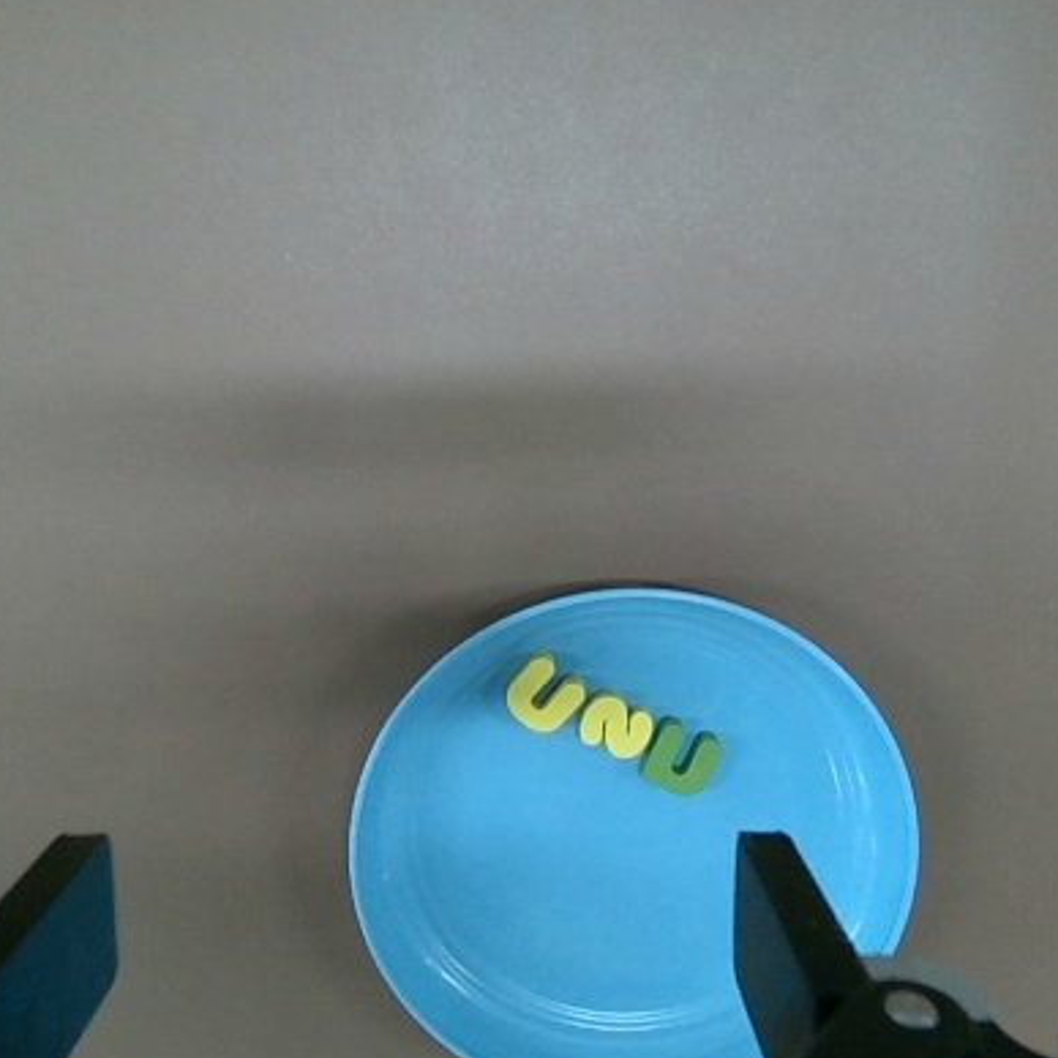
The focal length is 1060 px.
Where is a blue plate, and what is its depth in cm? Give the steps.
Location: (543, 873)
Endpoints: (428, 1032), (822, 655)
Size in pixels = sqrt((822 - 428)**2 + (1032 - 655)**2) = 545 px
Physical size ~ 19.4 cm
Depth = focal length * physical size / size in pixels = 1060 * 19.4 / 545 = 37.7 cm
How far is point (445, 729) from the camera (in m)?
0.372
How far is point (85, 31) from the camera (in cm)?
34.7
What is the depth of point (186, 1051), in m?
0.408
